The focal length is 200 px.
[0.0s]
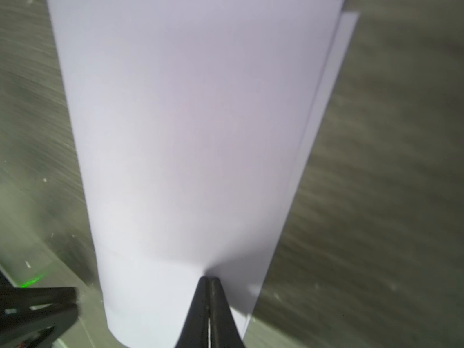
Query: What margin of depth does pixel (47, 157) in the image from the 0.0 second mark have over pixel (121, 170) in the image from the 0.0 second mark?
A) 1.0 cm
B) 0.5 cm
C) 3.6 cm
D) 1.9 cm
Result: C
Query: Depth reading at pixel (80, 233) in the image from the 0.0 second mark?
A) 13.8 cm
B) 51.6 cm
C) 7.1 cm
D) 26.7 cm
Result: A
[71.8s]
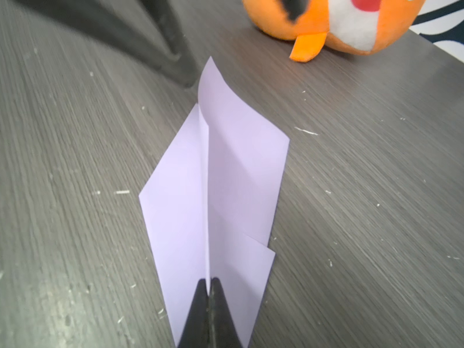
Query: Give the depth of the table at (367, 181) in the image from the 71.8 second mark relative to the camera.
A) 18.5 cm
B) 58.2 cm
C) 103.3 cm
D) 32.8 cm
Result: A
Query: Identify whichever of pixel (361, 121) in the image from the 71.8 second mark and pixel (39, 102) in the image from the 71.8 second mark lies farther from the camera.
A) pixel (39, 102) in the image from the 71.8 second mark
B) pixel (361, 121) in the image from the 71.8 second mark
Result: B
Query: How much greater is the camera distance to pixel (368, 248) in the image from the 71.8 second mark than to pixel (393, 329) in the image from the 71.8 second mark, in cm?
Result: 2.3 cm.
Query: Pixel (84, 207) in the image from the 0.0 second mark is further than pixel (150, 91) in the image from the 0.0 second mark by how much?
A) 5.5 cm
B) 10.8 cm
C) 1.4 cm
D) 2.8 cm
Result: A
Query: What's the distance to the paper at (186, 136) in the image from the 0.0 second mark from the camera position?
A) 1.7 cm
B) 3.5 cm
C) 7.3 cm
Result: C
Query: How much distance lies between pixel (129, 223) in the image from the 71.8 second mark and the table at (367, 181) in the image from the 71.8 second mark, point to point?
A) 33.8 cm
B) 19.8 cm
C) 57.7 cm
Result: B
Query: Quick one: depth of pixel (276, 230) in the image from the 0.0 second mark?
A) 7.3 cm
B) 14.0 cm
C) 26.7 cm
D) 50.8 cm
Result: A
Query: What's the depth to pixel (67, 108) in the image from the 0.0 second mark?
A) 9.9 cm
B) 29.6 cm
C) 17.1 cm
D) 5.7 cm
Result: A
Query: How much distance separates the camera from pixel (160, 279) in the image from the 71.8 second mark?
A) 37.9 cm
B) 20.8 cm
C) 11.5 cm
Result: C
